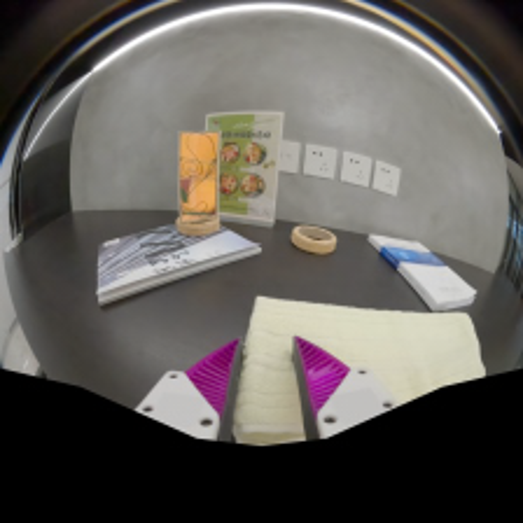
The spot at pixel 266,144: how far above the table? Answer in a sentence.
It's 217 mm up.
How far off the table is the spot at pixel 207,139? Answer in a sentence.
Its height is 215 mm.
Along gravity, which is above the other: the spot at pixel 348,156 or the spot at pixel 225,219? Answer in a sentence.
The spot at pixel 348,156 is higher.
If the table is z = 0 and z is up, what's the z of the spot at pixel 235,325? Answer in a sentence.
Its height is 0 mm.
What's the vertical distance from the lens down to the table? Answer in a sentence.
The camera is at 178 mm.
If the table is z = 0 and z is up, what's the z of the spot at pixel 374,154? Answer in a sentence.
Its height is 249 mm.
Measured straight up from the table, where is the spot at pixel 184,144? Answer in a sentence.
Its height is 208 mm.
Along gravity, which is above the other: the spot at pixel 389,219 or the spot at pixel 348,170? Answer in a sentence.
It's the spot at pixel 348,170.
